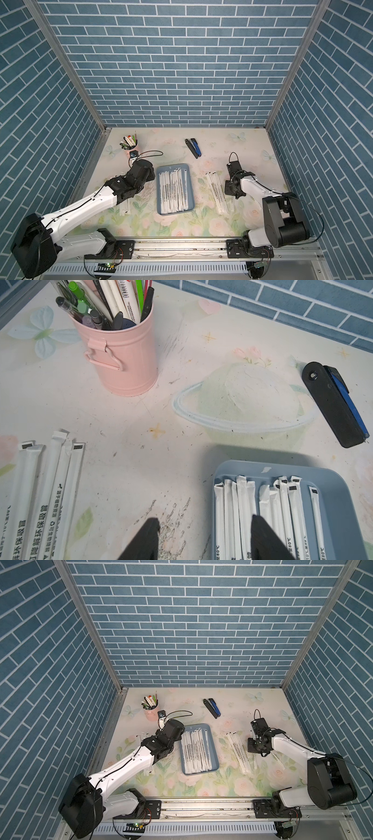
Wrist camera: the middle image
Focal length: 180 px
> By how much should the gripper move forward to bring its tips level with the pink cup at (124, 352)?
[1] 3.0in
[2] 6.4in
[2]
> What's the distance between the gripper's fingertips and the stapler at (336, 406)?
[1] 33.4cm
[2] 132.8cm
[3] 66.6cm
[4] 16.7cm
[1]
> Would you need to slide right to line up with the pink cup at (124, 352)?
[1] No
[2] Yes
[1]
